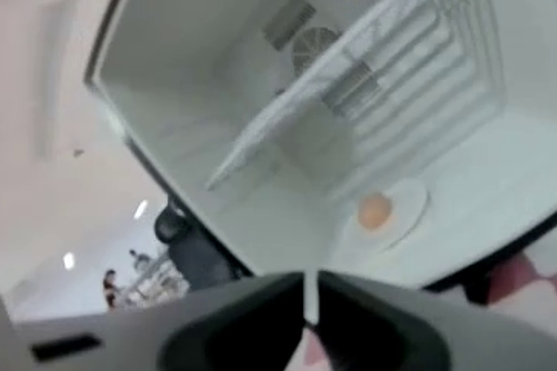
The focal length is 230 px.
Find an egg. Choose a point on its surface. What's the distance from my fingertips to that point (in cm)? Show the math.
Where the fingertips would meet: at (294, 269), depth ≈ 10.7 cm
Egg: at (376, 205), depth ≈ 31.4 cm
Ahead = object depth - fingertip depth = 31.4 - 10.7 = 20.7 cm
Right of the fingertips ≈ 10.2 cm
Down from the fingertips ≈ 0.9 cm
Distance = √(ahead² + right² + down²) = √(20.7² + 10.2² + 0.9²) = 23.1 cm
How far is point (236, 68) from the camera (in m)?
0.372
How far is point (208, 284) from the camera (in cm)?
92.0
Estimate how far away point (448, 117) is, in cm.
31.4
